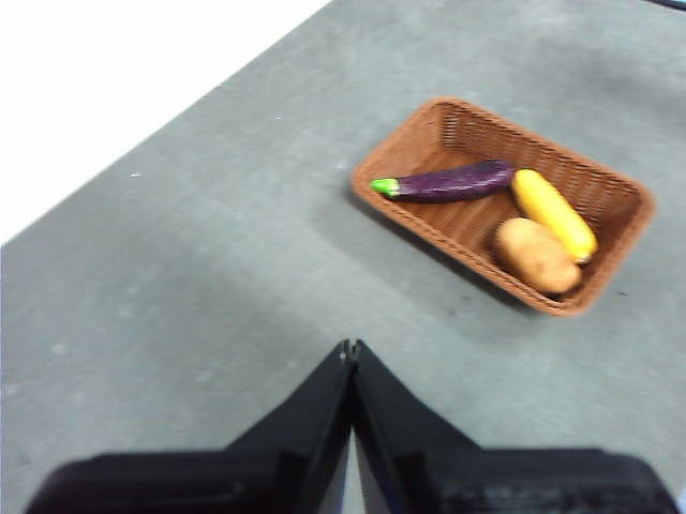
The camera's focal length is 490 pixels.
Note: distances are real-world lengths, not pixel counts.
* **d(the spot at pixel x=204, y=388, the spot at pixel x=483, y=413):** 29.3 cm
* **the spot at pixel x=204, y=388 depth from viewpoint:** 52.6 cm
* **the spot at pixel x=182, y=99 range from camera:** 77.6 cm
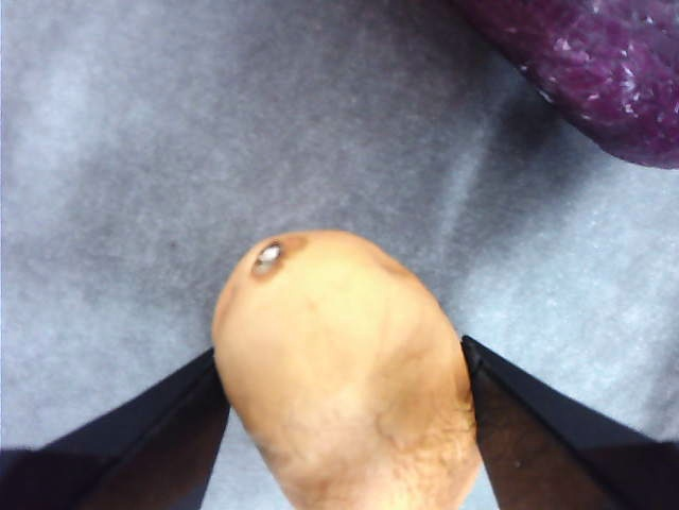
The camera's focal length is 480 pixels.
* **d(the spot at pixel x=91, y=154, the spot at pixel x=40, y=393):** 6.9 cm
* **the spot at pixel x=21, y=380 depth from viewpoint:** 13.3 cm
* **the spot at pixel x=283, y=368 range from camera:** 9.1 cm
